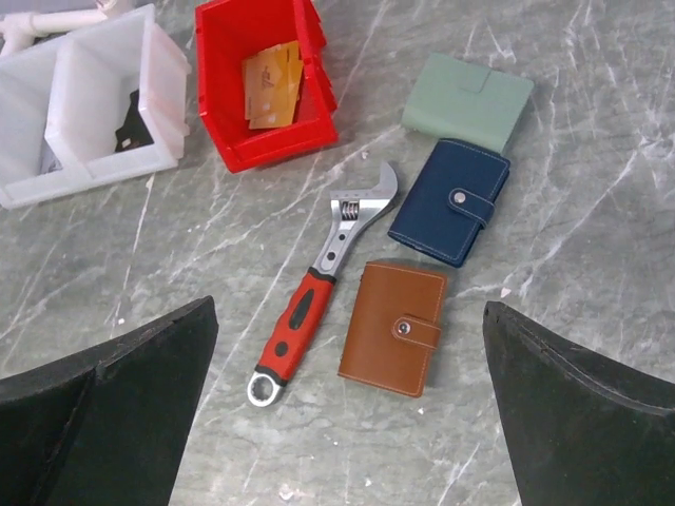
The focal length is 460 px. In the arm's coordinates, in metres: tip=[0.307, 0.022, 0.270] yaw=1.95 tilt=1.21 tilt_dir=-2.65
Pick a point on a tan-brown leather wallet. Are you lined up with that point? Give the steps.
Tan-brown leather wallet: pixel (391, 342)
Where the gripper would land if it went straight down: (448, 367)
Offset right in the picture ≈ -0.043 m
Offset up in the picture ≈ 0.020 m
Picture right, in the arm's axes = (cos(yaw), sin(yaw)) = (cos(1.95), sin(1.95)) = (-0.370, 0.929)
Picture up, in the arm's axes = (-sin(yaw), cos(yaw)) = (-0.929, -0.370)
Move = offset right × picture right + offset up × picture up = -0.043 × (-0.370, 0.929) + 0.020 × (-0.929, -0.370) = (-0.003, -0.047) m
Target = tip + move = (0.307, 0.022) + (-0.003, -0.047) = (0.304, -0.025) m
Length of the move = √((-0.003)² + (-0.047)²) = 0.047 m
Lined up (within 0.02 m)? 0.047 ≥ 0.02, so no
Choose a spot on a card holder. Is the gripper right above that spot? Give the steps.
Card holder: pixel (447, 208)
Where the gripper would land if it went straight down: (448, 367)
Offset right in the picture ≈ 0.010 m
Offset up in the picture ≈ 0.134 m
Picture right, in the arm's axes = (cos(yaw), sin(yaw)) = (cos(1.95), sin(1.95)) = (-0.370, 0.929)
Picture up, in the arm's axes = (-sin(yaw), cos(yaw)) = (-0.929, -0.370)
Move = offset right × picture right + offset up × picture up = 0.010 × (-0.370, 0.929) + 0.134 × (-0.929, -0.370) = (-0.128, -0.040) m
Target = tip + move = (0.307, 0.022) + (-0.128, -0.040) = (0.179, -0.018) m
Length of the move = √((-0.128)² + (-0.040)²) = 0.134 m
Lined up (within 0.02 m)? 0.134 ≥ 0.02, so no
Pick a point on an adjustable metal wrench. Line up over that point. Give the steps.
Adjustable metal wrench: pixel (358, 205)
Where the gripper would land if it went straight down: (448, 367)
Offset right in the picture ≈ -0.074 m
Offset up in the picture ≈ 0.151 m
Picture right, in the arm's axes = (cos(yaw), sin(yaw)) = (cos(1.95), sin(1.95)) = (-0.370, 0.929)
Picture up, in the arm's axes = (-sin(yaw), cos(yaw)) = (-0.929, -0.370)
Move = offset right × picture right + offset up × picture up = -0.074 × (-0.370, 0.929) + 0.151 × (-0.929, -0.370) = (-0.113, -0.125) m
Target = tip + move = (0.307, 0.022) + (-0.113, -0.125) = (0.194, -0.103) m
Length of the move = √((-0.113)² + (-0.125)²) = 0.169 m
Lined up before moving (within 0.02 m)? 0.169 ≥ 0.02, so no
